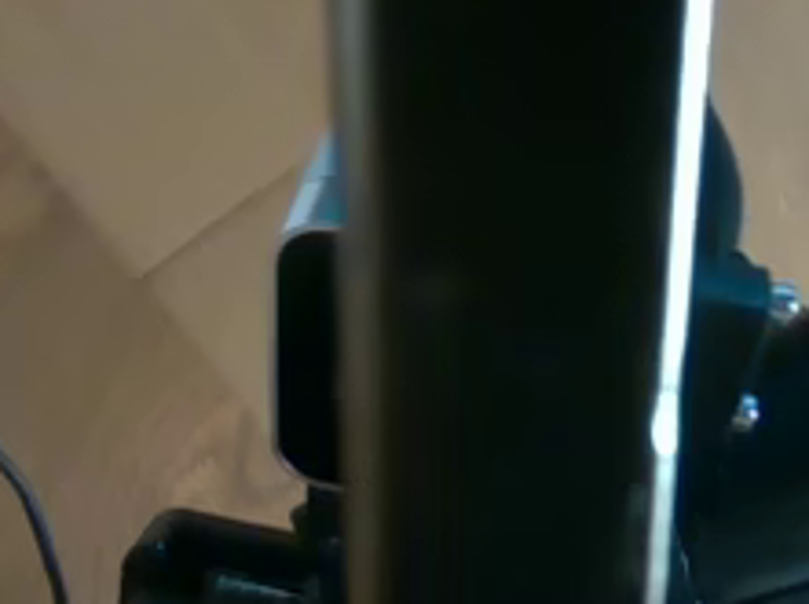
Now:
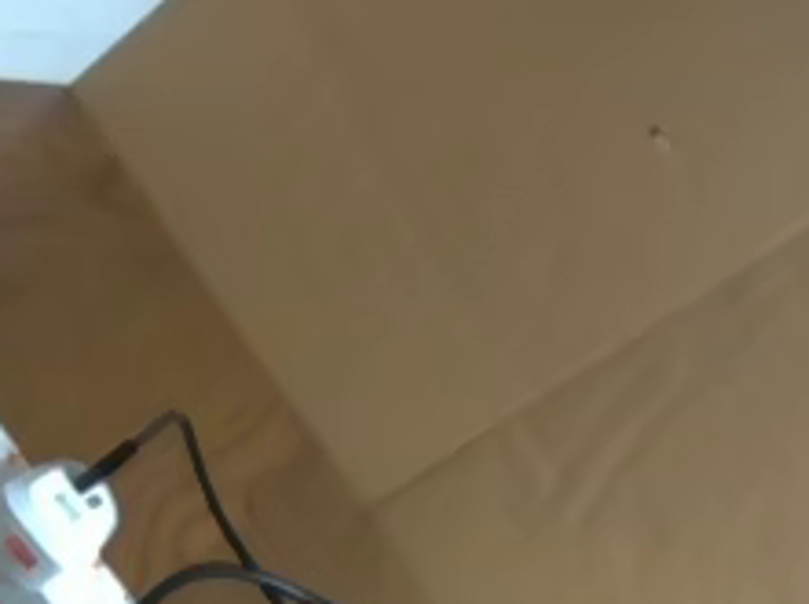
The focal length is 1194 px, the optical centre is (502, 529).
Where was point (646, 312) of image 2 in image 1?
hidden
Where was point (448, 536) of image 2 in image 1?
[239, 305]
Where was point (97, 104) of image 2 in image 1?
out of view
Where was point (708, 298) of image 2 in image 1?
hidden
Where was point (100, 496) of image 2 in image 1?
out of view
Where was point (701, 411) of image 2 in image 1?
hidden
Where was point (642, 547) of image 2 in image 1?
hidden
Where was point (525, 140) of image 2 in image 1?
out of view
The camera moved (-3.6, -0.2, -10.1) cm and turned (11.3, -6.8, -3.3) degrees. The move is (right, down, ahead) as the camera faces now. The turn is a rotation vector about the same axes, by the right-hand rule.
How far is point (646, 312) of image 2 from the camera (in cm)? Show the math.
Match in image 1: hidden, so can't triangulate
Depth by eye ≈ 90.8 cm
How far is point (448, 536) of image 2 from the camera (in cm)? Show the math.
Match in image 1: (239, 305)
Lens distortion: small
Corrected for the turn = (239, 305) rotated by (-11.3, 6.8, 3.3) degrees = (394, 535)
Disparity in x = 394 - 448 = -54 px
Pixels from centre = 394 - 502 = -108 px
Depth = (focal length · move right - pixels from centre · move ahead) / disparity = (1194 · (-3.6) - (-108) · (-10.1)) / (-54) = (-4298.4 - 1090.8) / (-54) = -5389.2 / (-54) = 99.8 cm
